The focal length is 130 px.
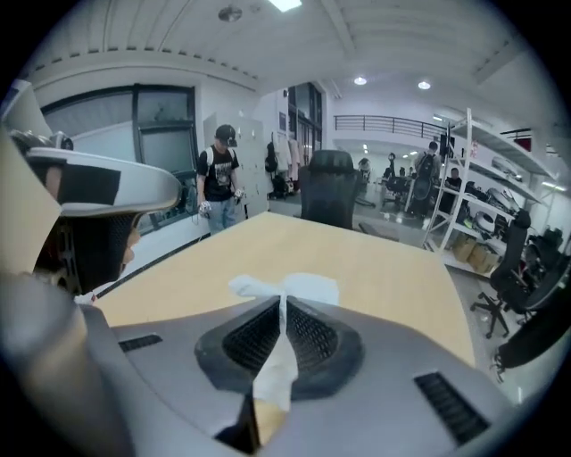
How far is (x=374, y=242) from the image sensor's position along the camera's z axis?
0.526 meters

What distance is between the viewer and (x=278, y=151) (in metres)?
2.577

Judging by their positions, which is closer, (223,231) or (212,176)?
(223,231)

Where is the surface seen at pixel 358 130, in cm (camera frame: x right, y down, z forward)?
(273.1, -370.2, 398.5)

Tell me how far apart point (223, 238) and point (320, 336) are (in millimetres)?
559

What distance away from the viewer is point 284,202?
2.847 m

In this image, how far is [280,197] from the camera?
3.132m

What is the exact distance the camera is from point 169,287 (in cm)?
30.9

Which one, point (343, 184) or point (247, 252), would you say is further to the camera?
point (343, 184)

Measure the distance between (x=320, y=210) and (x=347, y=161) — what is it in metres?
0.428

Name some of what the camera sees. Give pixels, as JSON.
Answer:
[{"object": "white tissue", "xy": [284, 290]}]

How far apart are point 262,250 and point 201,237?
7.128ft

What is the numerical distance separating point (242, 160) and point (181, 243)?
1.623 metres

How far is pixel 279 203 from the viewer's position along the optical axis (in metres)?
2.856

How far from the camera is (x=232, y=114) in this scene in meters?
1.415

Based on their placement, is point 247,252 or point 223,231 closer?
point 247,252

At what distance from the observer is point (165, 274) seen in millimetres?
352

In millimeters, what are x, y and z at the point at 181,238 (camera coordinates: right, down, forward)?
(-1663, 136, 1870)
